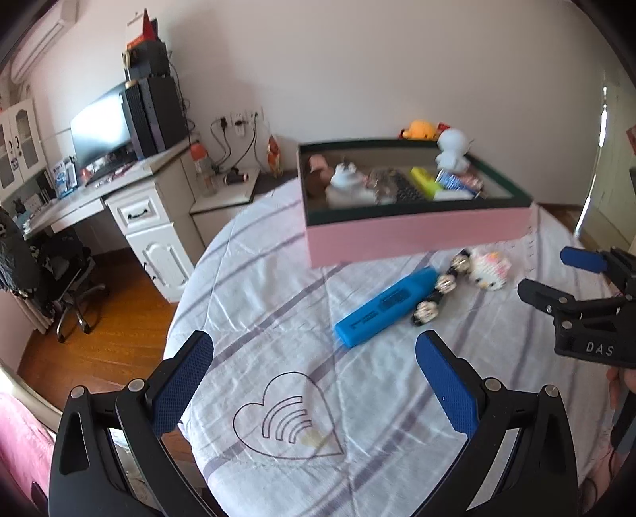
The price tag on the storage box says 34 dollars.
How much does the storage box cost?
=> The storage box costs 34 dollars.
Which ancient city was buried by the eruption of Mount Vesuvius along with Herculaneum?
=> Pompeii
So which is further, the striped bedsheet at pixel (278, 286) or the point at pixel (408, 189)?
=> The point at pixel (408, 189).
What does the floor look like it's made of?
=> The floor appears to be made of wood or a wood-look laminate.
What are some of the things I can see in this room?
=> There is a cloth-covered table with a pink-sided box of small items, a bright blue object, a desk with a monitor, an office chair and an air conditioner.
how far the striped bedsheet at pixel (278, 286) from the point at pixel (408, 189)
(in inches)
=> About 8.2 in.
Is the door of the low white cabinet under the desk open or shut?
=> It is shut.
